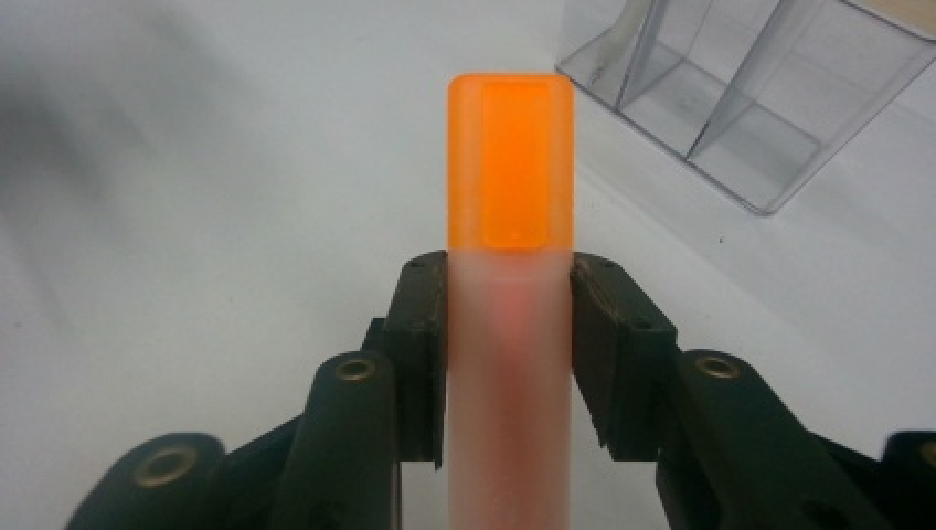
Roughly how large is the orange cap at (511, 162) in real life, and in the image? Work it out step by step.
Physical size ≈ 3.0 cm
Opposite edges: (511, 76), (511, 248)
Size in pixels = 248 - 76 = 172 px
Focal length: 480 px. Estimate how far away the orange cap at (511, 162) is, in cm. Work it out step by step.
Distance = focal length · physical size / size in pixels = 480 · 3.0 / 172 = 8.4 cm
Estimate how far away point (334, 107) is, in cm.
23.7
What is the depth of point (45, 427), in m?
0.164
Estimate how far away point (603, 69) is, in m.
0.221
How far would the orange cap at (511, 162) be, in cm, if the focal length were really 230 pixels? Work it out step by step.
Distance = focal length · physical size / size in pixels = 230 · 3.0 / 172 = 4.0 cm
